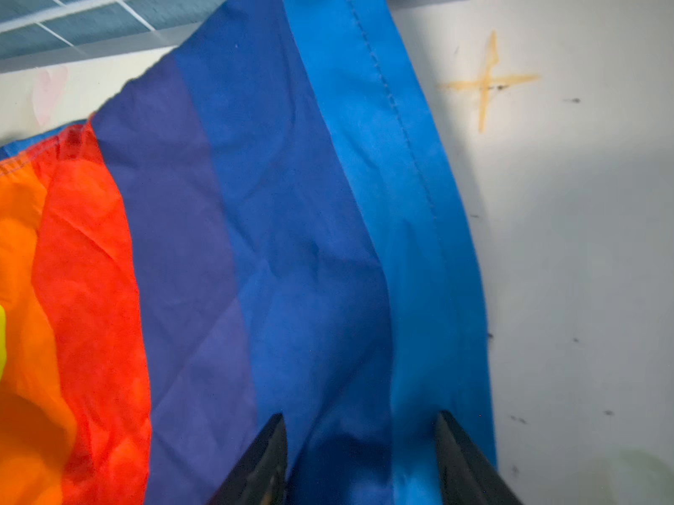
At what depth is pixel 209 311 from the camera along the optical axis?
0.422 feet

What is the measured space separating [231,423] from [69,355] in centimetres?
10.8

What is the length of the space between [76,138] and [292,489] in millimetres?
203

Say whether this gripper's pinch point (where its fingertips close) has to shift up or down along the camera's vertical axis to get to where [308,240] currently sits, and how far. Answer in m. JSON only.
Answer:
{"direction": "up", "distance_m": 0.057}

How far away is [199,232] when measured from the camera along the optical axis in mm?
133

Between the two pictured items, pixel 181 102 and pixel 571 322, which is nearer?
pixel 571 322

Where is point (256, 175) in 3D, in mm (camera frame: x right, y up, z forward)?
(-33, 30, 122)

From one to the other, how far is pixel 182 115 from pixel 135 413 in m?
0.134

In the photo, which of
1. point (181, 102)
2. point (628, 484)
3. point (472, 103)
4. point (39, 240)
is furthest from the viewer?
point (39, 240)

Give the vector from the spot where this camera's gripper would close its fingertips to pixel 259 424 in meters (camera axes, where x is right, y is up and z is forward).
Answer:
(-0.036, -0.013, 0.024)

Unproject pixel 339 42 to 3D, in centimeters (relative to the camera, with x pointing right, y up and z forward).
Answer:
(0.1, 7.2, 10.6)

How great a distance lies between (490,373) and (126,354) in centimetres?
16.6

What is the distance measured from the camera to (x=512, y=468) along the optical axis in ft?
0.285

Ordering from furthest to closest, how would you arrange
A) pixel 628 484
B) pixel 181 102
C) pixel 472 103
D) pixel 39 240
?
pixel 39 240 → pixel 181 102 → pixel 472 103 → pixel 628 484

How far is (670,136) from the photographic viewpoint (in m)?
0.083

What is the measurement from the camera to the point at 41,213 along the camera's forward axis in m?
0.181

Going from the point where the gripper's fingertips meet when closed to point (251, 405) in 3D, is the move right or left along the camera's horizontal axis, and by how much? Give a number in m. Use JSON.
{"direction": "left", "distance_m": 0.040}

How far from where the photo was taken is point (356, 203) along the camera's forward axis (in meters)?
0.106

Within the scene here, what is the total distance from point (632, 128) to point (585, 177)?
0.78 inches

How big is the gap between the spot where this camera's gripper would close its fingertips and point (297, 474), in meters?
0.033

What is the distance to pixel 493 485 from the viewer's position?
0.195 ft

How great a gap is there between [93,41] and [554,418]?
372mm

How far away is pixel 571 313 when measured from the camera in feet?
0.285

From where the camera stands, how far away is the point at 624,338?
0.080 meters

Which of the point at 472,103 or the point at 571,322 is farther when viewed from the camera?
the point at 472,103

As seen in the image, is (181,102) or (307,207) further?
(181,102)

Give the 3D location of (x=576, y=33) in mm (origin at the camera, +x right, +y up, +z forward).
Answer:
(86, 74, 99)
